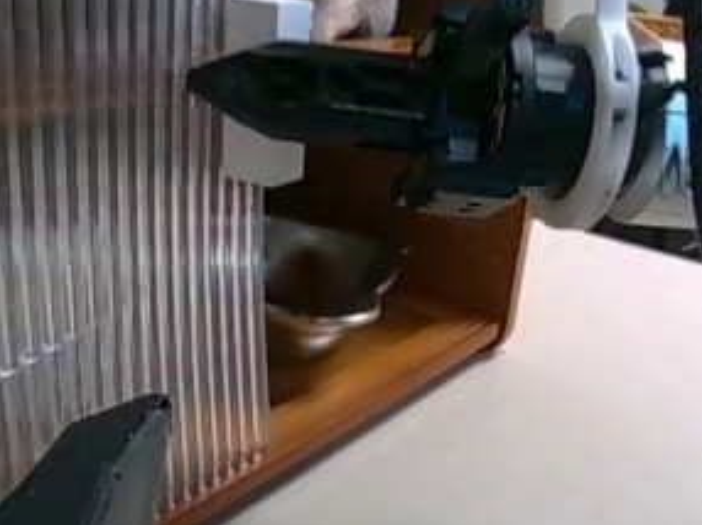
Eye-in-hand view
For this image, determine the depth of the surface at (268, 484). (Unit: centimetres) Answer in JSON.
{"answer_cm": 37.9}
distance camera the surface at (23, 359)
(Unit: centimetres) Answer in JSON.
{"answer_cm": 26.1}
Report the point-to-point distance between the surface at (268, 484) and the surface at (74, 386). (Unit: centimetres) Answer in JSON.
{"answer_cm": 12.3}
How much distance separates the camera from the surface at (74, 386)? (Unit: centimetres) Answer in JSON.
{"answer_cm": 27.8}
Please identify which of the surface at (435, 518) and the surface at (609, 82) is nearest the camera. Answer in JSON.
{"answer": "surface at (609, 82)"}
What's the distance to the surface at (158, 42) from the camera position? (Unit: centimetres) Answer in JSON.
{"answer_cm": 27.8}
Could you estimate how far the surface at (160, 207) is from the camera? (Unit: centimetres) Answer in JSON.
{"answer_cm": 29.1}
